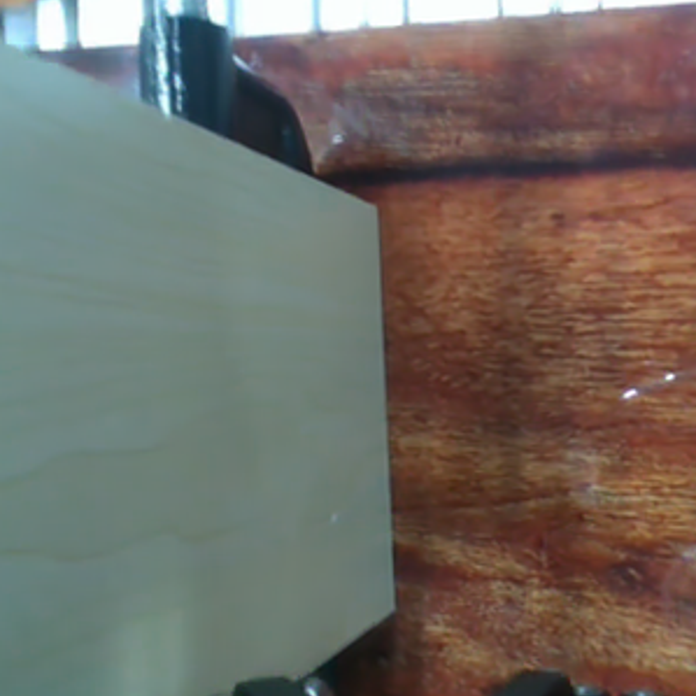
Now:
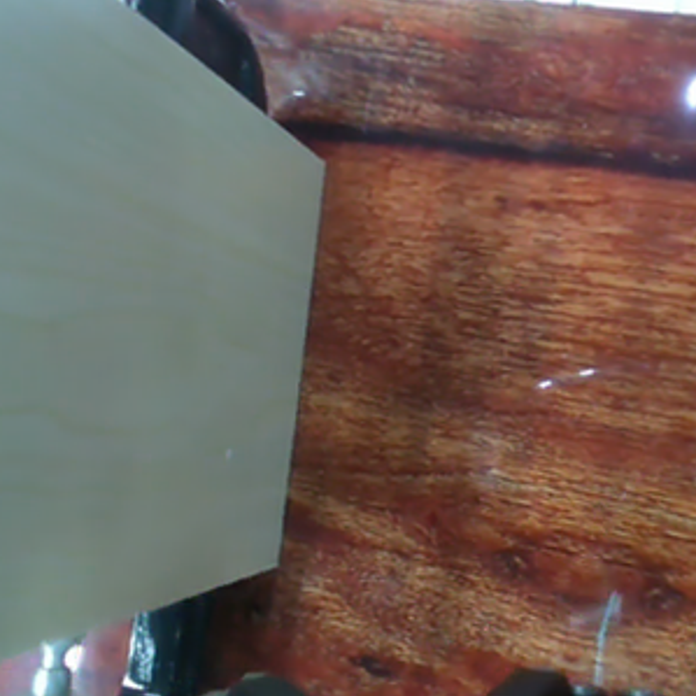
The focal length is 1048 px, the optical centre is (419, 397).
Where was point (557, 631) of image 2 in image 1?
[684, 637]
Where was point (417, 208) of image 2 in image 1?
[475, 237]
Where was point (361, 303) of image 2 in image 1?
[435, 341]
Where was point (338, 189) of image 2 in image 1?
[394, 232]
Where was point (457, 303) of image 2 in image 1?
[530, 327]
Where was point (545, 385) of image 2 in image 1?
[631, 394]
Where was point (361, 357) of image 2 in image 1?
[444, 393]
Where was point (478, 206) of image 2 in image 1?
[535, 226]
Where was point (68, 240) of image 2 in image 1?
[164, 363]
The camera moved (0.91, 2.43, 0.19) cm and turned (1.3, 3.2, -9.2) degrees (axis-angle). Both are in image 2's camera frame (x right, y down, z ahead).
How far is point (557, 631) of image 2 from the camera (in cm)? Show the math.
In image 1: (684, 637)
Lens distortion: small
With the camera's turn undone = (684, 637) rotated by (-1.3, -3.2, 9.2) degrees = (581, 694)
Shift in y = 694 - 631 = 63 px
Pixels from centre = 694 - 397 = 297 px
Depth = (focal length * move down - pixels from centre * move ahead) / shift = (1048 * 2.43 - 297 * 0.19) / 63 = (2546.64 - 56.43) / 63 = 2490.21 / 63 = 39.5 cm
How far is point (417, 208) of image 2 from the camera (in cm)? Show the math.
In image 1: (475, 237)
Lens distortion: small
With the camera's turn undone = (475, 237) rotated by (-1.3, -3.2, 9.2) degrees = (439, 268)
Shift in y = 268 - 208 = 60 px
Pixels from centre = 268 - 397 = -129 px
Depth = (focal length * move down - pixels from centre * move ahead) / shift = (1048 * 2.43 - (-129) * 0.19) / 60 = (2546.64 - (-24.51)) / 60 = 2571.15 / 60 = 42.9 cm
